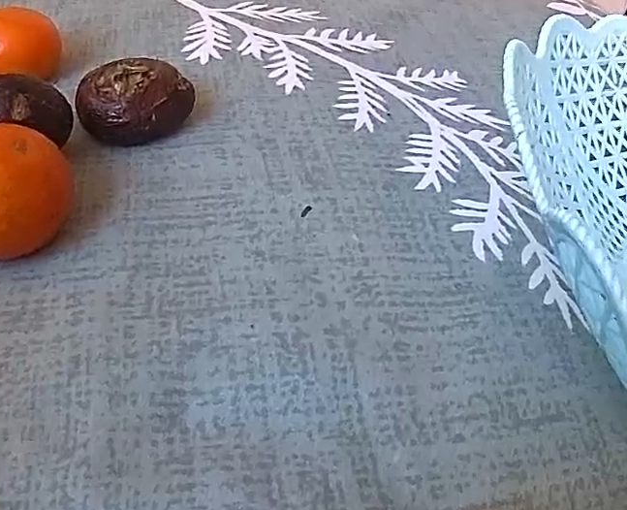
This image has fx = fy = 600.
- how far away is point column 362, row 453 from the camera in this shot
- 12.4 cm
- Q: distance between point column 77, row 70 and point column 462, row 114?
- 15.7 cm
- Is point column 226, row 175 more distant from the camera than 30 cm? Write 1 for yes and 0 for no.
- 0
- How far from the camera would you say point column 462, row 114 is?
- 23.6 cm
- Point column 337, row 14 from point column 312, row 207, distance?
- 15.5 cm
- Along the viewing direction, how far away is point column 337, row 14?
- 28.9 cm
